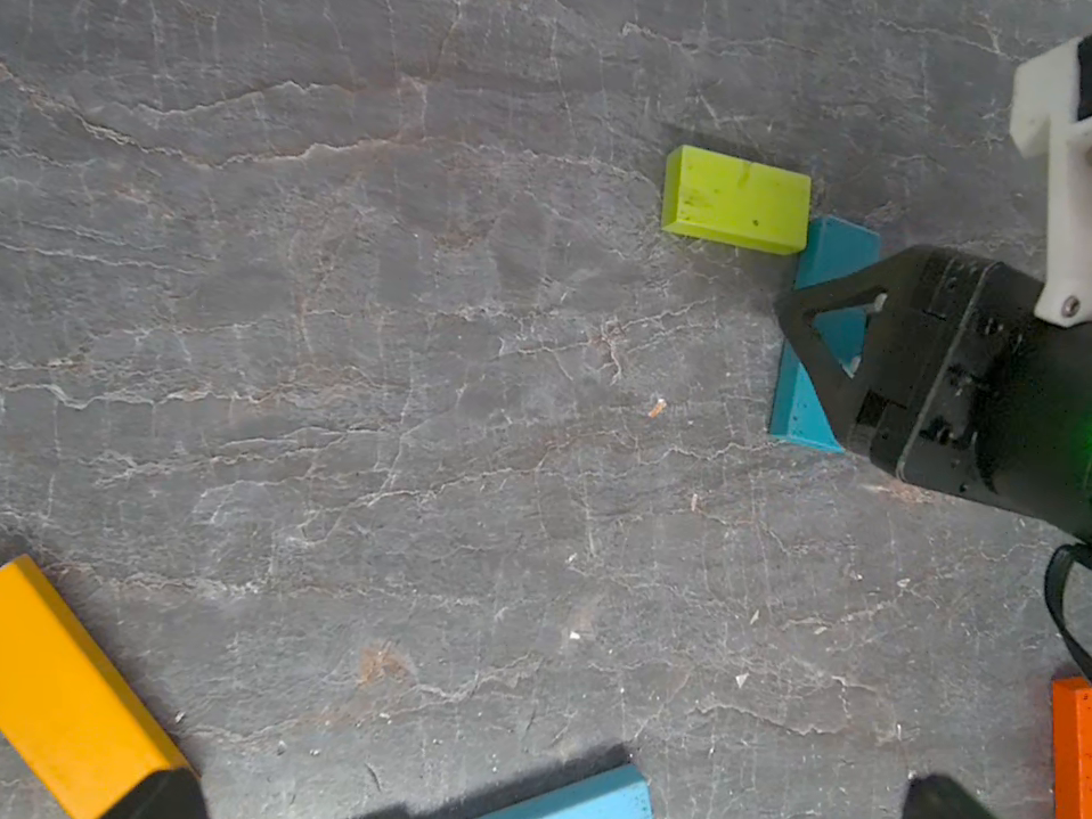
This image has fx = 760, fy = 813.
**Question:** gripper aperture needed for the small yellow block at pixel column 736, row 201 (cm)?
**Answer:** 3.2 cm

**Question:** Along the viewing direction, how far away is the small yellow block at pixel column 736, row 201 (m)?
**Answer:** 0.306 m

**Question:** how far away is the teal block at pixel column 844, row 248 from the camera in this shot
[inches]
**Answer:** 12.5 in

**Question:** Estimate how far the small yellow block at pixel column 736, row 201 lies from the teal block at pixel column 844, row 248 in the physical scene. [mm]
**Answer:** 51 mm

